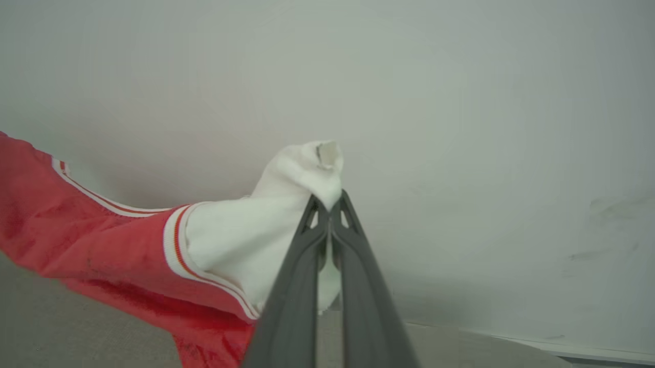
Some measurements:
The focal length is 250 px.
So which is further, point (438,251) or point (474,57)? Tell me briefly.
Looks like point (438,251).

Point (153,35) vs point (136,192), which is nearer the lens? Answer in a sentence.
The nearer one is point (153,35).

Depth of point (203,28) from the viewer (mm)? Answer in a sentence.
It's 223 millimetres away.

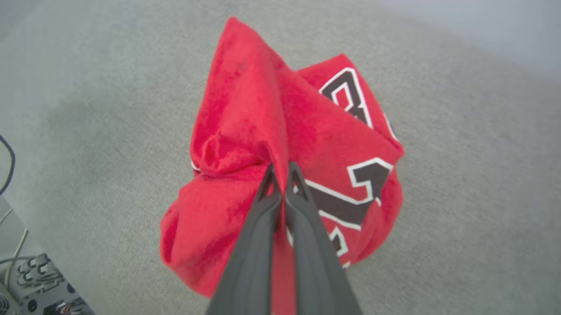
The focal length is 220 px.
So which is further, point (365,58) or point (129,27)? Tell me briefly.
Looks like point (129,27).

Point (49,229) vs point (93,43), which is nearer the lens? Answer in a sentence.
The nearer one is point (49,229).

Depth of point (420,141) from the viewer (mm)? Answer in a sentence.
It's 205 millimetres away.

